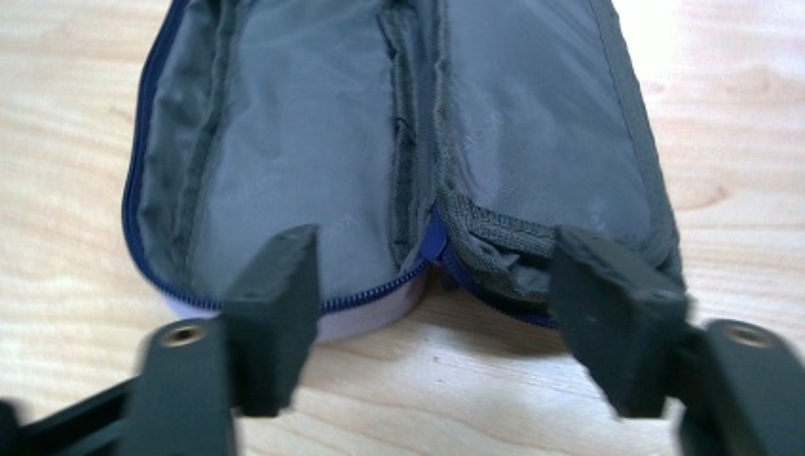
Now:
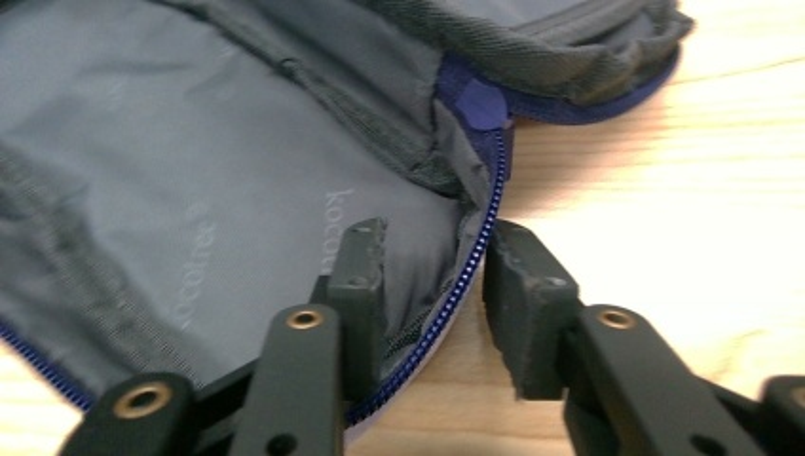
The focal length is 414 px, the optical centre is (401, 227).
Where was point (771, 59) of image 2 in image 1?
out of view
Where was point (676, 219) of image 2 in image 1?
hidden
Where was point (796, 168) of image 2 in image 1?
out of view
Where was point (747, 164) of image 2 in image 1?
out of view
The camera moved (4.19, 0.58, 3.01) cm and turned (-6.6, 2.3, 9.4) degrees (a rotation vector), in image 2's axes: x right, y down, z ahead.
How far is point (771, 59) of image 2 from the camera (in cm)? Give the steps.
Match in image 1: out of view, so can't triangulate
Estimated depth: about 13.5 cm
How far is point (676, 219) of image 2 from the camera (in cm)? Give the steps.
Match in image 1: hidden, so can't triangulate
Estimated depth: about 12.1 cm
